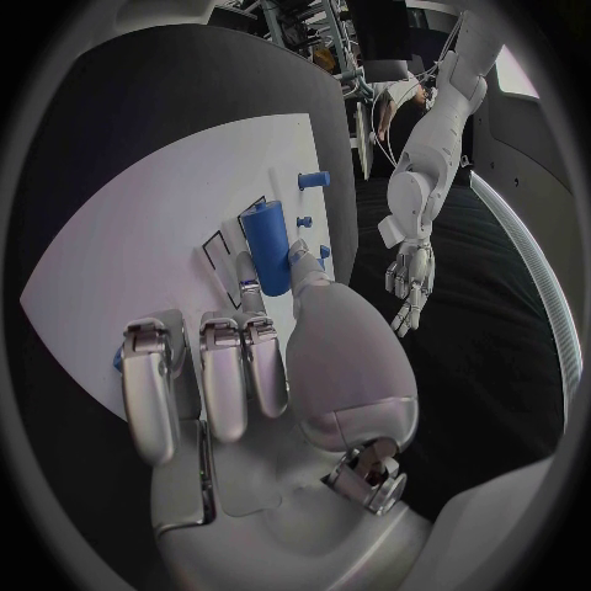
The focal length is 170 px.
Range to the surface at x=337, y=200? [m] Estimated at 0.419 m.
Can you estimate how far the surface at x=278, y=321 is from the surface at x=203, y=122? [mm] Roughly 196 mm.
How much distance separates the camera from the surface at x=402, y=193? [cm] Maybe 23.3 cm.
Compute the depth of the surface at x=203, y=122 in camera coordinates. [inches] 3.9 in, roughly.
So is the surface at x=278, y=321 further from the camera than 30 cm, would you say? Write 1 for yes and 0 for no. 0
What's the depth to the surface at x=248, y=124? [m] It's 0.138 m away.
